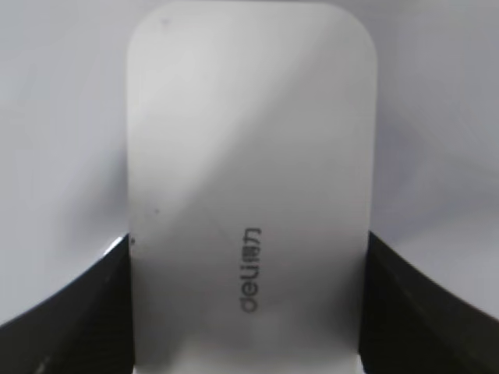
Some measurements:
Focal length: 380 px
What is the distance that the fingertips are from the eraser seen at <249, 187>, in inches? Tell me briefly.
Answer:
roughly 1.4 in
